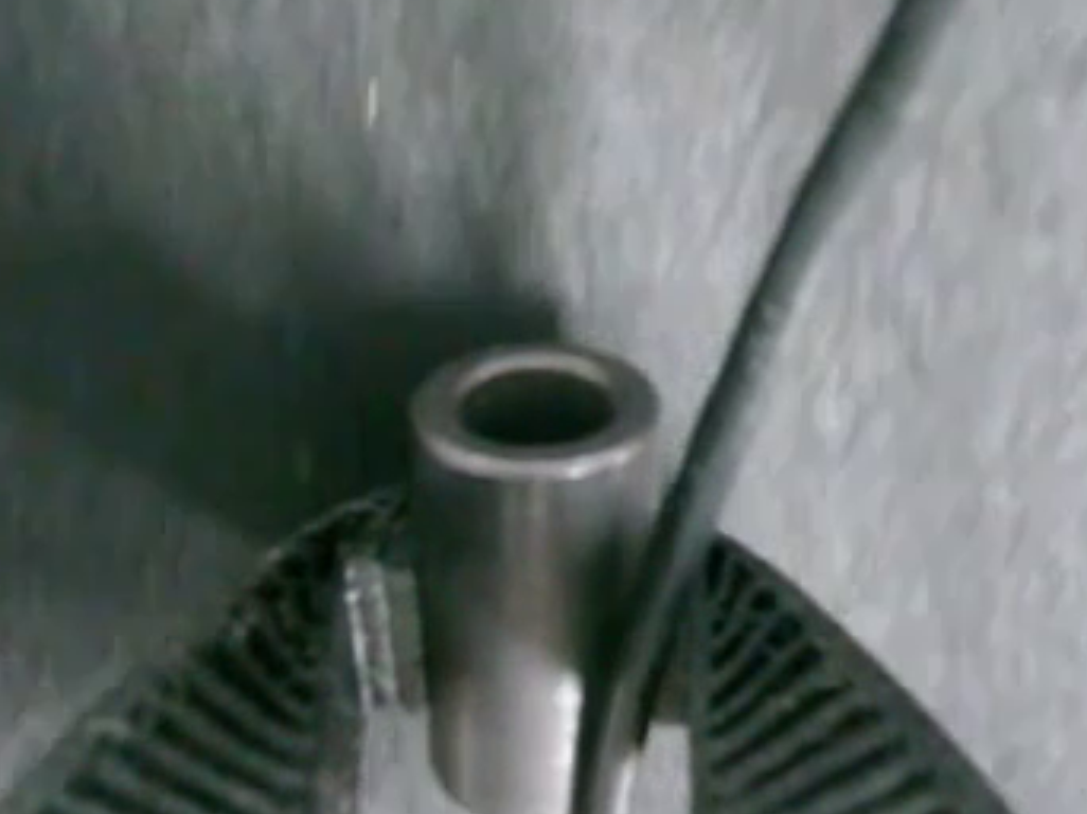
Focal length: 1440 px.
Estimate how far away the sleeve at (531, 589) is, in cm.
11.2
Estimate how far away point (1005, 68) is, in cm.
12.1
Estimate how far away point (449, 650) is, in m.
0.114
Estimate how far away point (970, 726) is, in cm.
13.9
